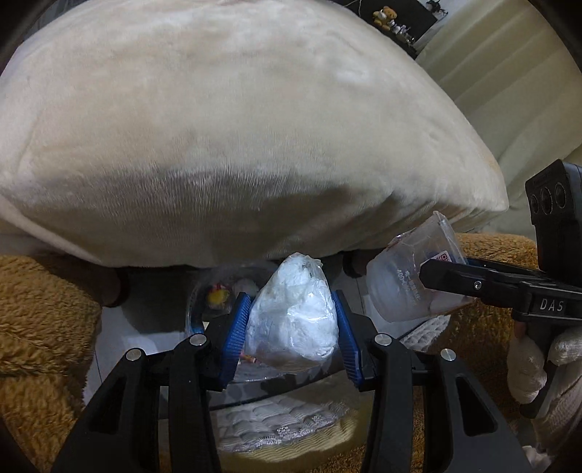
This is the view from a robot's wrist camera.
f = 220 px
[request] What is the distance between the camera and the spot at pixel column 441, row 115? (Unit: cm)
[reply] 33.7 centimetres
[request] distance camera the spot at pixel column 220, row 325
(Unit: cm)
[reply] 8.8 centimetres
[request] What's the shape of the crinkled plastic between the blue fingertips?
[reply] Rounded, irregular lump
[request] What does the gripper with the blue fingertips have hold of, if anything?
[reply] A crumpled, whitish clear plastic wad
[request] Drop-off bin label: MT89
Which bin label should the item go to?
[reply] MT89
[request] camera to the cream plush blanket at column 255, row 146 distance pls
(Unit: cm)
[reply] 13.5 centimetres
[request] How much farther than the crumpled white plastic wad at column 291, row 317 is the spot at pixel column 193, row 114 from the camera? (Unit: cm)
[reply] 2.6 centimetres
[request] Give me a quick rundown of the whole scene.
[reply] A black gripper with blue fingertips is reaching into a gap beside a large cream, plush-covered surface, with brown fuzzy material on both sides. Crinkled plastic is in view, and a second black gripper comes in from the right with a pale gloved hand near it. Some small colorful items sit lower down in the gap.
